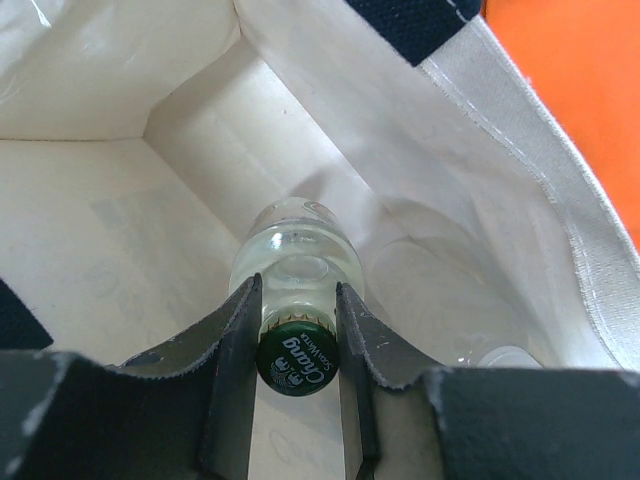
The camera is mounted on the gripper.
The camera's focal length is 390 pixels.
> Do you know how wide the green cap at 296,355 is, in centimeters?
2.6 cm.
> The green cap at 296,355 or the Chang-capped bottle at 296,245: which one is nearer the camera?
The green cap.
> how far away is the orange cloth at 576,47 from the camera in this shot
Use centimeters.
31.4 cm.
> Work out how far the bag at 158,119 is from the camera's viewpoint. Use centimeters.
32.5 cm.
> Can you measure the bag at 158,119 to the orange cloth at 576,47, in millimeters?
347 mm.
